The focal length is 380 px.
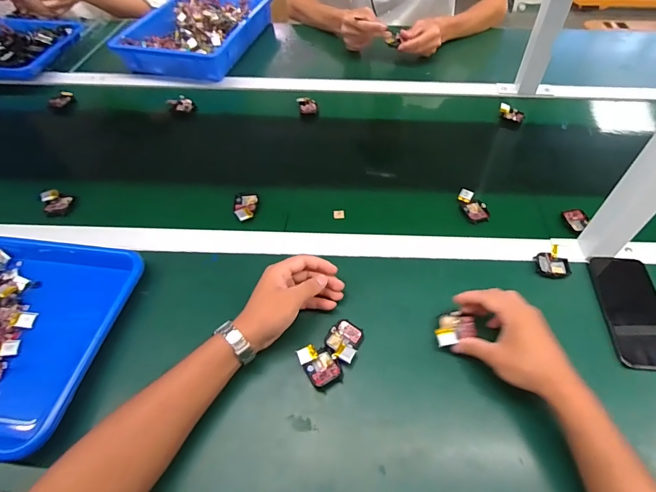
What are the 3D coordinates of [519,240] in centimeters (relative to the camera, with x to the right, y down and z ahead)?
(28.9, -0.8, 53.4)

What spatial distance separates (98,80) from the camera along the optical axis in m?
0.86

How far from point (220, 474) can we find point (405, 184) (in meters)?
0.97

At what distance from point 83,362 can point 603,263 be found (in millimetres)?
668

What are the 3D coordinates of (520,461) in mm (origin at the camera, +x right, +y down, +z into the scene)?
(199, 221, 365)

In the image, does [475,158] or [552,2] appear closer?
[552,2]

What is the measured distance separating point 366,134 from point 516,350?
0.89 meters

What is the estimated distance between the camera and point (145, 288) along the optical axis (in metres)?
0.52

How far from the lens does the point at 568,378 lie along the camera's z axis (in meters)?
0.35

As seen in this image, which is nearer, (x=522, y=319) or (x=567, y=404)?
(x=567, y=404)

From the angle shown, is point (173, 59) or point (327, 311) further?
point (173, 59)

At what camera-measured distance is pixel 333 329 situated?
46.4 centimetres

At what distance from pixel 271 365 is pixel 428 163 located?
35.37 inches

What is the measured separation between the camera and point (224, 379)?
419mm

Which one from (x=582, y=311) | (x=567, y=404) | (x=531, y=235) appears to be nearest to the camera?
(x=567, y=404)

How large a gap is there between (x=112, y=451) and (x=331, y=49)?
2.890 ft

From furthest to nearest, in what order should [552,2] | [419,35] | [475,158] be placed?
[475,158], [419,35], [552,2]

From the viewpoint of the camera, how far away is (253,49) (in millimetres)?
963

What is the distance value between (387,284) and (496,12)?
83.5 centimetres

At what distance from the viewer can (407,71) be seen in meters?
0.89

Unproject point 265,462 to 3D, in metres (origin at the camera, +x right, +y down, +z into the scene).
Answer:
(-0.062, 0.224, 0.400)

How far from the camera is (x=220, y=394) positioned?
426 millimetres

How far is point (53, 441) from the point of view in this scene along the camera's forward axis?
0.42 m
